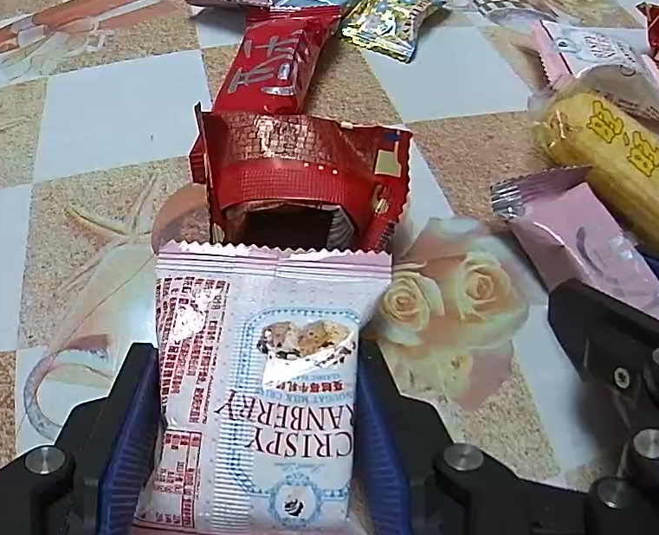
The point at (328, 365) has a depth from the camera of 4.3 in.
The depth at the point at (113, 183) is 6.2 in.
Of the point at (277, 471) and the point at (464, 106), the one farther from the camera is the point at (464, 106).
The real-world distance between the point at (113, 183) and the point at (281, 117) is approximately 2.4 in.
The straight-line distance between the point at (277, 471) and the point at (464, 106) is 5.9 in.
Relative to the camera, the point at (281, 117) sits at a depth of 5.4 in.
